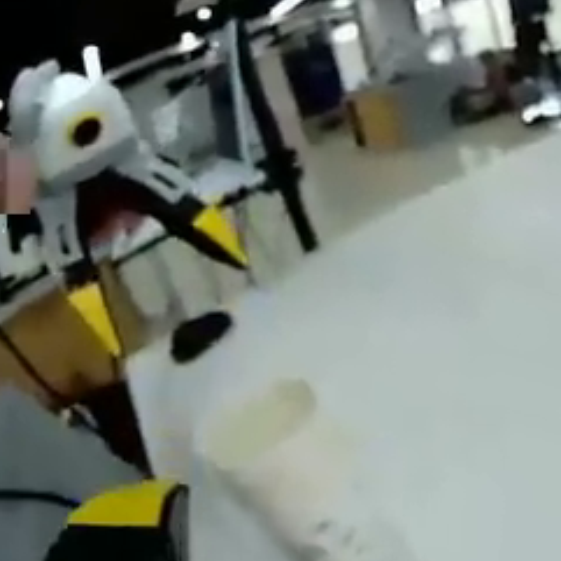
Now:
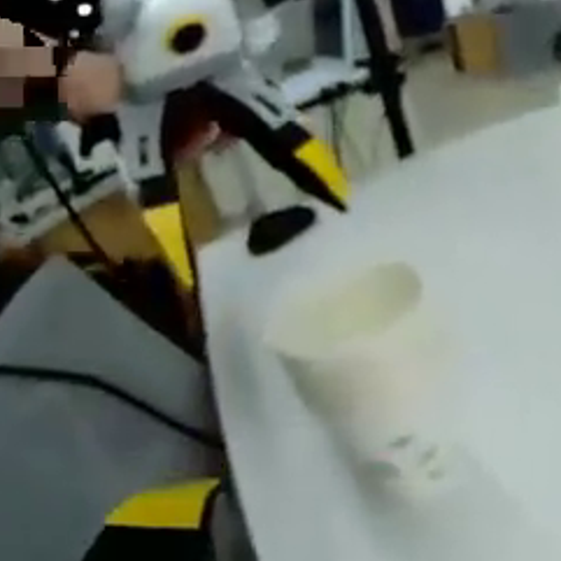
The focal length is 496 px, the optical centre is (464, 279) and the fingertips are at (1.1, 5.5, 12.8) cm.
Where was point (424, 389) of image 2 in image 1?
[340, 478]
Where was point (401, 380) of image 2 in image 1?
[317, 475]
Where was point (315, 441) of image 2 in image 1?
[254, 530]
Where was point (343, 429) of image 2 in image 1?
[275, 519]
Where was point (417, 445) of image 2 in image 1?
[337, 529]
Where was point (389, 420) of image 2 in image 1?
[312, 509]
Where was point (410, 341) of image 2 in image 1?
[320, 440]
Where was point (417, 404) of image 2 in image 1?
[334, 492]
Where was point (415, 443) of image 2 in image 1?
[335, 527]
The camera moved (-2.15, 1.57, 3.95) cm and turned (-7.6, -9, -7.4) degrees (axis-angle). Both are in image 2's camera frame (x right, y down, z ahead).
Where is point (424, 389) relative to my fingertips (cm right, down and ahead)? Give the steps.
In image 1: (340, 478)
Lens distortion: too large to triangulate
Depth ≈ 20.4 cm
Right of the camera = (x - centre x) * depth / focal length = (424 - 464) * 20.4 / 496 = -1.6 cm
Down from the camera = (y - centre y) * depth / focal length = (389 - 279) * 20.4 / 496 = 4.5 cm
Offset = (right, down, depth) - fingertips = (-1.6, 4.5, 20.4) - (1.1, 5.5, 12.8) = (-2.7, -1.0, 7.6) cm
Between the fingers? no
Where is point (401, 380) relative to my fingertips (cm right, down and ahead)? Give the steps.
In image 1: (317, 475)
Lens distortion: too large to triangulate
Depth ≈ 19.3 cm
Right of the camera = (x - centre x) * depth / focal length = (401 - 464) * 19.3 / 496 = -2.5 cm
Down from the camera = (y - centre y) * depth / focal length = (380 - 279) * 19.3 / 496 = 3.9 cm
Offset = (right, down, depth) - fingertips = (-2.5, 3.9, 19.3) - (1.1, 5.5, 12.8) = (-3.6, -1.6, 6.5) cm
Between the fingers? no
